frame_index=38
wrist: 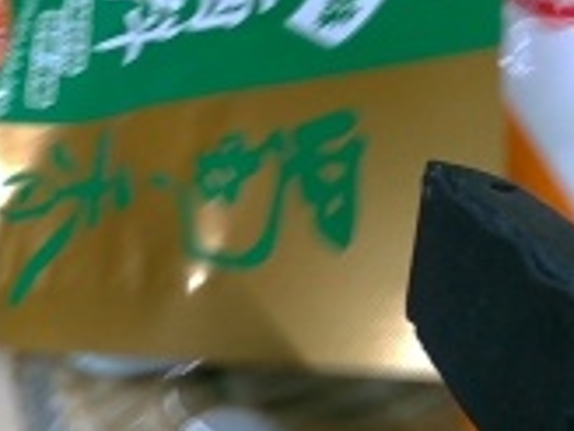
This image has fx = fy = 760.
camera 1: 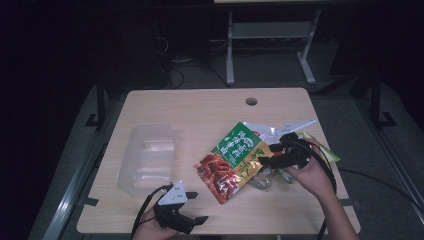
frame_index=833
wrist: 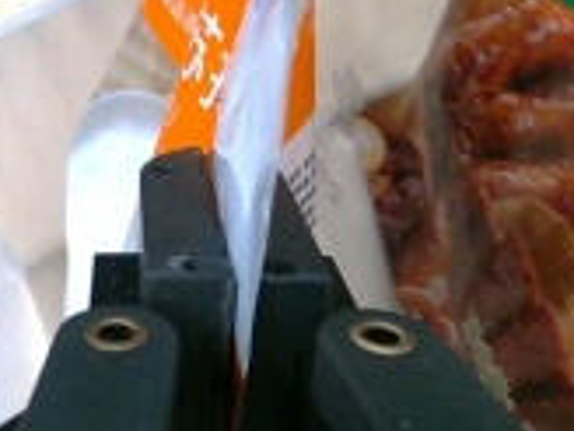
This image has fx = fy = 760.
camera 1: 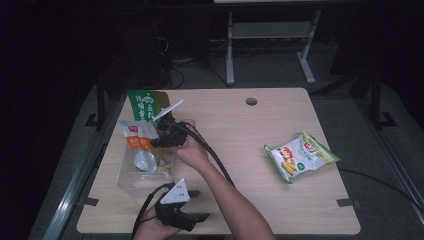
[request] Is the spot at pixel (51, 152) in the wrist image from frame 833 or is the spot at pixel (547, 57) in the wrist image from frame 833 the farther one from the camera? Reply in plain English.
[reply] The spot at pixel (51, 152) in the wrist image from frame 833 is the more distant one.
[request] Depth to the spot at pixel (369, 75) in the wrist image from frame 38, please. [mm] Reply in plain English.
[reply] Around 162 mm.
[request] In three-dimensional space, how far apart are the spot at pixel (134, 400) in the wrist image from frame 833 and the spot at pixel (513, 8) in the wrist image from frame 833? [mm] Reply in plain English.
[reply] Close to 147 mm.
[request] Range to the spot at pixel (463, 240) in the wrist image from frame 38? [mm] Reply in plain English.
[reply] Depth: 92 mm.
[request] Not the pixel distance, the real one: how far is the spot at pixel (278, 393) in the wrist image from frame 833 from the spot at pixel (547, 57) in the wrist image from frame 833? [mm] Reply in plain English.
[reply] roughly 115 mm
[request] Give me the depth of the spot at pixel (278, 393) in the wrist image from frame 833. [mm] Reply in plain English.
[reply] About 81 mm.
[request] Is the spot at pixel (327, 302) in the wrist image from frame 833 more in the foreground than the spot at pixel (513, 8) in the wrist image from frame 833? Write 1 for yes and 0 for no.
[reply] 1
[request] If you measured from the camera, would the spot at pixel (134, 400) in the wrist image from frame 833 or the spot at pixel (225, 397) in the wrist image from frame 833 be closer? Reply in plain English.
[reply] I'd say the spot at pixel (134, 400) in the wrist image from frame 833.
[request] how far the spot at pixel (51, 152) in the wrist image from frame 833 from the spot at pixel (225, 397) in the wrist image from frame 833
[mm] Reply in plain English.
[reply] About 150 mm apart.
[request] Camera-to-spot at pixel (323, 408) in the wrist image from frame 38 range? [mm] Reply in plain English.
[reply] The depth is 167 mm.
